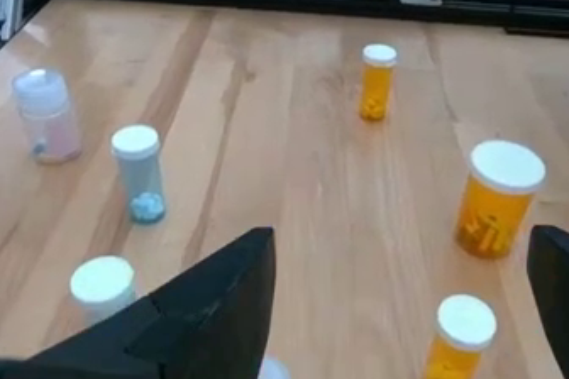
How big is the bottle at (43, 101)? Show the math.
Physical size ~ 6.6 cm
Opposite edges: (33, 69), (61, 161)
Size in the image = sqrt((61 - 33)**2 + (161 - 69)**2) = 96 px
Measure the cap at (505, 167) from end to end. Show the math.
Physical size ~ 4.5 cm
Opposite edges: (471, 167), (544, 167)
Size in the image = 544 - 471 = 73 px
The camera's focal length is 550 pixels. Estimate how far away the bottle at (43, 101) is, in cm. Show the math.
Depth = focal length * physical size / size in the image = 550 * 6.6 / 96 = 37.8 cm
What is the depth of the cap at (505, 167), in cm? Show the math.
Depth = focal length * physical size / size in the image = 550 * 4.5 / 73 = 33.9 cm
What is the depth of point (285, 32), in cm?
58.8
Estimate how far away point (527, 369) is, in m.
0.294
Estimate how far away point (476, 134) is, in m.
0.465
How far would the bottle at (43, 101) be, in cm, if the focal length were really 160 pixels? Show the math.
Depth = focal length * physical size / size in the image = 160 * 6.6 / 96 = 11.0 cm
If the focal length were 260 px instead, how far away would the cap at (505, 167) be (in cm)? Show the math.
Depth = focal length * physical size / size in the image = 260 * 4.5 / 73 = 16.0 cm
